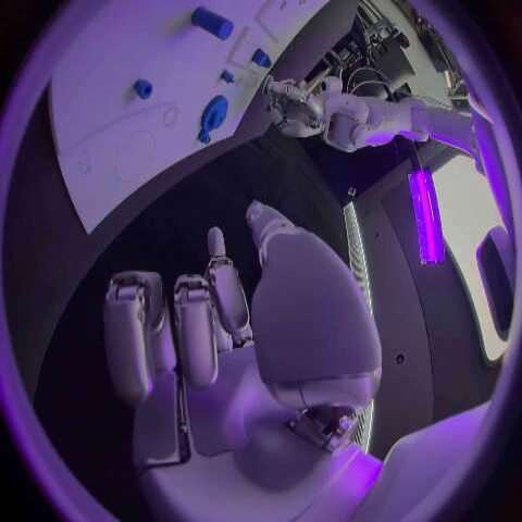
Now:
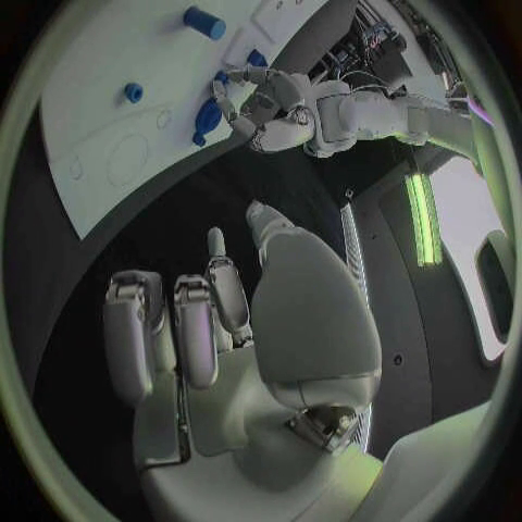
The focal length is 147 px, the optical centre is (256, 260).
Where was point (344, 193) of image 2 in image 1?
[346, 191]
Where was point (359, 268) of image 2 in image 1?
[362, 268]
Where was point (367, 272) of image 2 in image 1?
[369, 272]
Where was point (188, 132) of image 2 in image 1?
[194, 129]
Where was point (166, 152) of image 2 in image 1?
[173, 149]
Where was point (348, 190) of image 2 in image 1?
[351, 189]
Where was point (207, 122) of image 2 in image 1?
[212, 120]
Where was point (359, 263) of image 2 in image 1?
[362, 263]
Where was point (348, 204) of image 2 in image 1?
[351, 203]
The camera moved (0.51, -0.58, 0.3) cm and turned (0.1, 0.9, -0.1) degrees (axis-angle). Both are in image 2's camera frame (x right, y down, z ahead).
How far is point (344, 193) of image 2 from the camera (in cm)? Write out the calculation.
Same point in image 1: (346, 191)
Lens distortion: too large to triangulate
Estimated depth ≈ 279.6 cm
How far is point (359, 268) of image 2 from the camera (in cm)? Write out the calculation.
Same point in image 1: (362, 268)
Lens distortion: too large to triangulate
Estimated depth ≈ 195.7 cm
